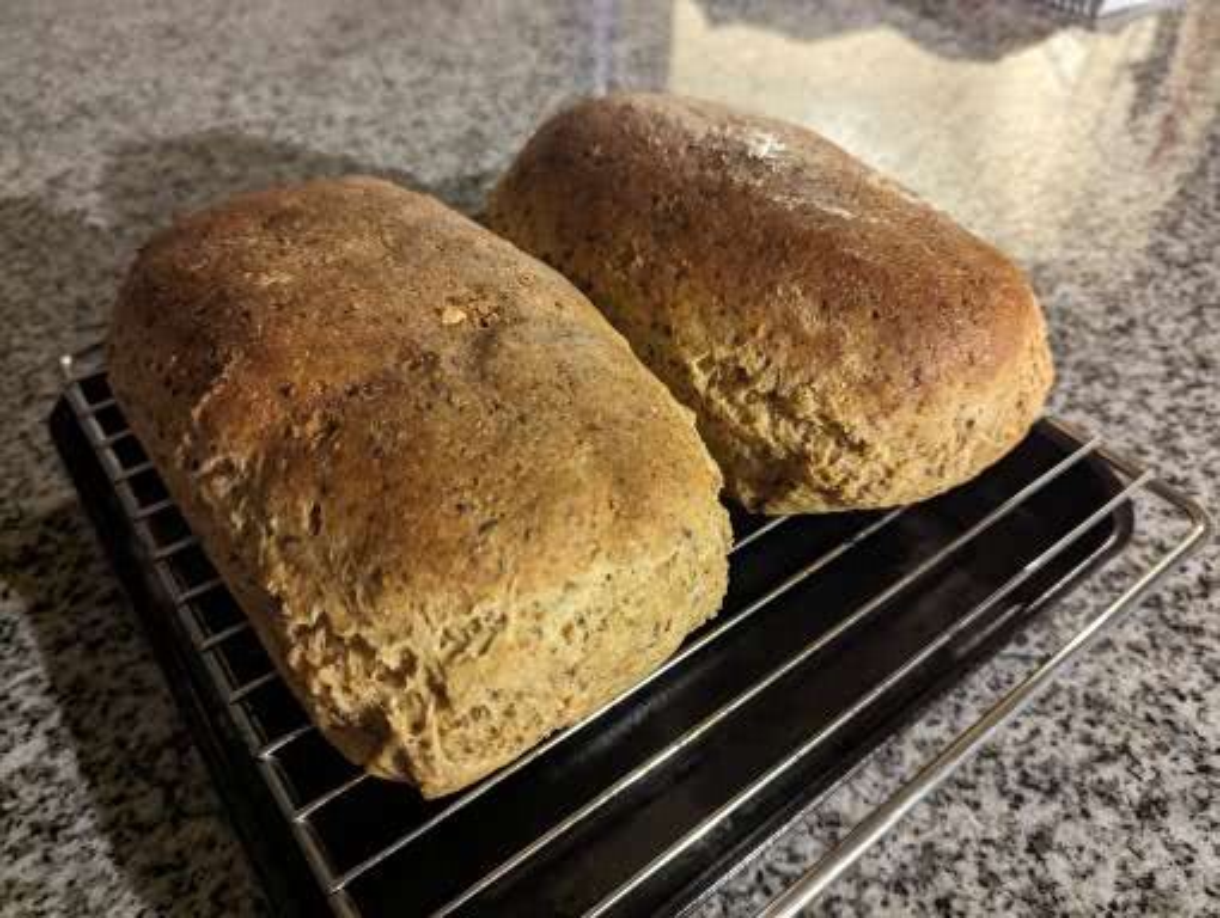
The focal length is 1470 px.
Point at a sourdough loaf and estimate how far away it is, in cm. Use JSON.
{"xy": [417, 467], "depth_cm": 41.7}
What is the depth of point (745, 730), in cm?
47.1
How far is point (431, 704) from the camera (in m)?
0.409
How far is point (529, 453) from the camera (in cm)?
42.5
